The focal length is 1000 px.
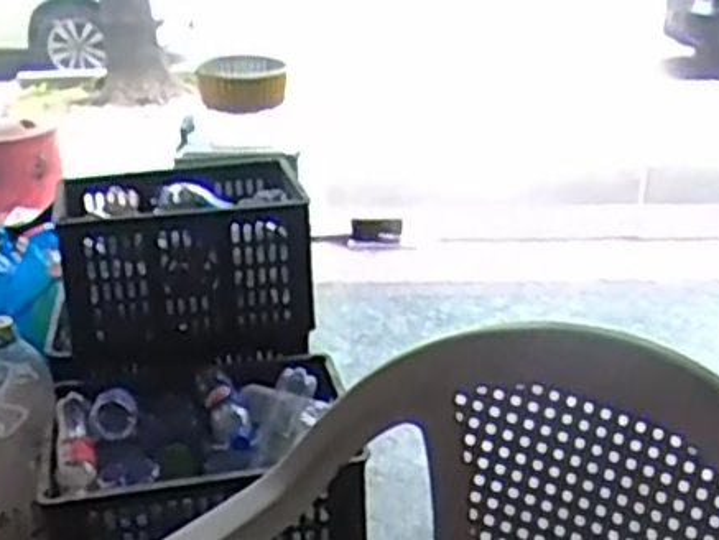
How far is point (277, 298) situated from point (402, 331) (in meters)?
0.762

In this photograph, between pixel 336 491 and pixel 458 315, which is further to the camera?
pixel 458 315

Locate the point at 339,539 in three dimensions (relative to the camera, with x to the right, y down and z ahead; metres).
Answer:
(-0.031, 0.424, 1.573)

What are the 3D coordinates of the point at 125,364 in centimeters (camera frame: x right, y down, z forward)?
(-41.3, 16.7, 176.4)

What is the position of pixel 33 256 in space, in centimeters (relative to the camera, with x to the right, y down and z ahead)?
(-68.7, -3.0, 210.4)

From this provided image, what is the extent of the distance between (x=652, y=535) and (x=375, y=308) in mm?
1797

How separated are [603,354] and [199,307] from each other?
1.042m

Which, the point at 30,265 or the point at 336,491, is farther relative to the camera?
the point at 30,265

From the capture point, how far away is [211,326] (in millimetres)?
1773

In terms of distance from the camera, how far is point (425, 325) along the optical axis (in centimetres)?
252.0

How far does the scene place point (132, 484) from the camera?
147.9 centimetres

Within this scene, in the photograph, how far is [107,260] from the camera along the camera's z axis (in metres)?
1.683

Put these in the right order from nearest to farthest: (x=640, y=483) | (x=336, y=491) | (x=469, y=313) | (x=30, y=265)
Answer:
(x=640, y=483) < (x=336, y=491) < (x=30, y=265) < (x=469, y=313)

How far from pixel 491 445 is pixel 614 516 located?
0.121 metres

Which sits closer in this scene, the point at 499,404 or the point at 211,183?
the point at 499,404

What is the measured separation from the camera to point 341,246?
9.199 feet

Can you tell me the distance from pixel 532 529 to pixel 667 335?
1.685m

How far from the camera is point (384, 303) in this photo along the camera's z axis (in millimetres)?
2608

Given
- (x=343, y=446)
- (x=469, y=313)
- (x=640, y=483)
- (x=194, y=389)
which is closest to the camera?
(x=640, y=483)

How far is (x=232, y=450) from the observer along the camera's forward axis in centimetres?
156.2

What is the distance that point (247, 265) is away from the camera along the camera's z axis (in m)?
1.719

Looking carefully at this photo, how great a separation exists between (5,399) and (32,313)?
19.81 inches

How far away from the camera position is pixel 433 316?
255.9 cm
